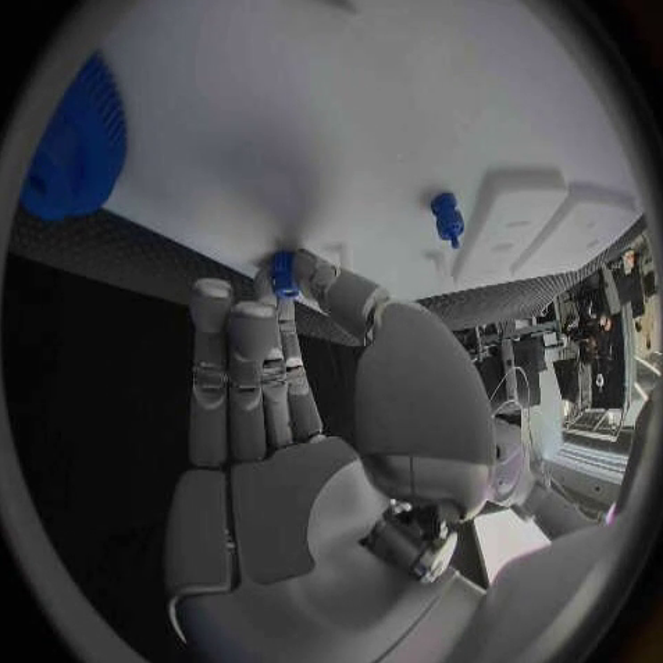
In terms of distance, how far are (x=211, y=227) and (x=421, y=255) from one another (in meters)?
0.139

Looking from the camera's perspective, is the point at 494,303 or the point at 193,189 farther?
the point at 494,303

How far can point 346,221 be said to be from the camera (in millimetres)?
94

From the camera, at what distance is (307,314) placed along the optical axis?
26.5cm

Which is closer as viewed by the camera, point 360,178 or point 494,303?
point 360,178

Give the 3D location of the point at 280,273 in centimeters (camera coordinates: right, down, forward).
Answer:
(-3.2, -2.9, 11.1)

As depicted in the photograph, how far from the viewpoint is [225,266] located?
123 mm

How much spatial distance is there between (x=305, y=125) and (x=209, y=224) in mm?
65

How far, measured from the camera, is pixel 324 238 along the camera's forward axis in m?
0.107

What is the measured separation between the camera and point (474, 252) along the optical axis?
0.350 ft

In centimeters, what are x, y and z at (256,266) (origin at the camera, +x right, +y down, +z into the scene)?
(-5.4, -3.8, 12.5)

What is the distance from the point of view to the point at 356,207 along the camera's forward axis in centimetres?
8.5

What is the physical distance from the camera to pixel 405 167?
0.063 meters

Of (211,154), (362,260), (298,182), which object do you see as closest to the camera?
(211,154)

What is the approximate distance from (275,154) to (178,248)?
0.288ft

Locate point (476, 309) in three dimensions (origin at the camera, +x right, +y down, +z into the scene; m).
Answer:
(0.293, -0.036, 0.314)

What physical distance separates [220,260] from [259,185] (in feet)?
0.213

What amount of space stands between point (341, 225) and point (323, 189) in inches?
1.01

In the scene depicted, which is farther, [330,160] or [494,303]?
[494,303]

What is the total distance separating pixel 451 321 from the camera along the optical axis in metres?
0.407

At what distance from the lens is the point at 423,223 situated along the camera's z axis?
0.311 ft

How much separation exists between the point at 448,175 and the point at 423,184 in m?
0.012

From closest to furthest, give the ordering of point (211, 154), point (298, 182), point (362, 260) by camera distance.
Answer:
point (211, 154) < point (298, 182) < point (362, 260)
